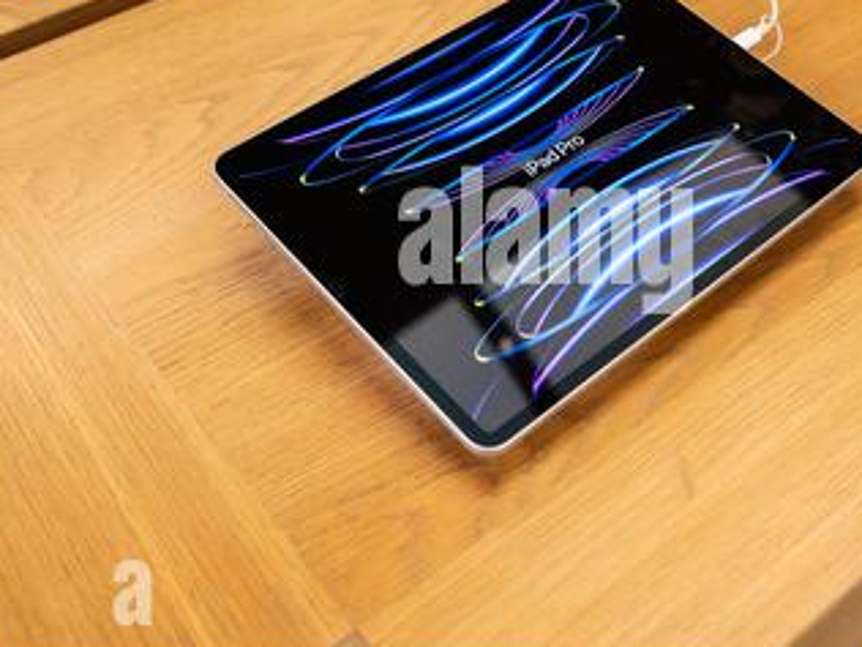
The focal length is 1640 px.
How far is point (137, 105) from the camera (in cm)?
91.5
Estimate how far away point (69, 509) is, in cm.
75.9
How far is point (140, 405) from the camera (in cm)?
79.0
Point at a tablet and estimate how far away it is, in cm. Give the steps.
Location: (538, 192)
Opposite edges: (298, 263), (833, 116)
Span in the image = √((833 − 298)² + (263 − 116)²) = 555 px
Real span ≈ 28.5 cm
Distance = focal length × real span / span in the image = 1640 × 28.5 / 555 = 84.2 cm
